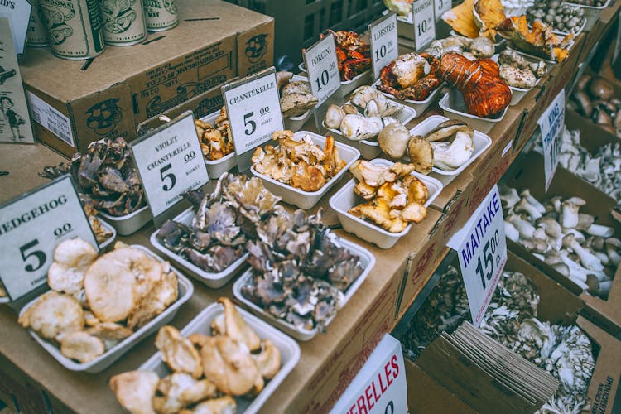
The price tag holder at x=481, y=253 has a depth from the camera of 93.6 cm.
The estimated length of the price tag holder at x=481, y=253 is 21.5 cm.
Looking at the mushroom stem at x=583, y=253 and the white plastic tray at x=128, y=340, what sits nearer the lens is the white plastic tray.
